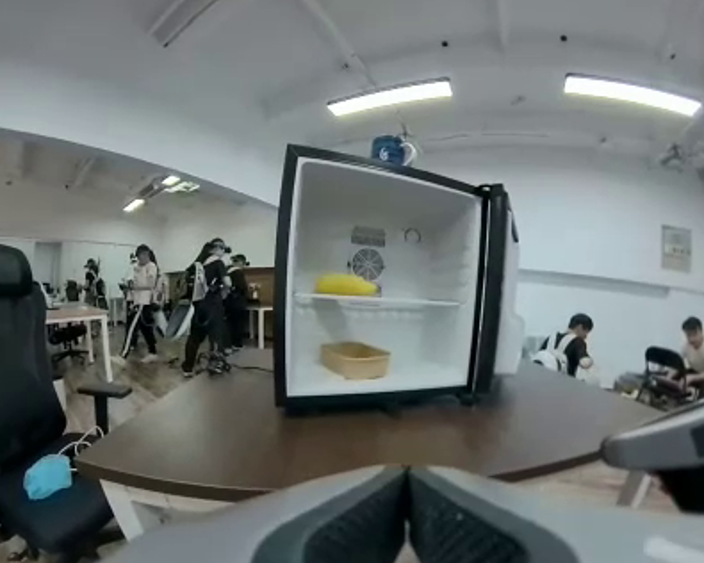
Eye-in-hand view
Operator: Estimate the real-world distance between point (387,355) and point (209,455). (in centimeters)
Robot: Around 38.5 cm.
Operator: Find the distance between point (387,355) and the camera. (in centimeters)
Robot: Around 56.3 cm.
Operator: From this vantage point, how far off is point (209,455) (centimeters)?
Robot: Around 32.8 cm.
Operator: Pick the nearer of point (492,446) and point (245,359).
Robot: Point (492,446).
Operator: farther from camera: point (350,460) than point (248,337)?
Robot: No.
Operator: Can you estimate how far point (248,337) is from point (492,446) (centimeters)?
Robot: Around 447.4 cm.
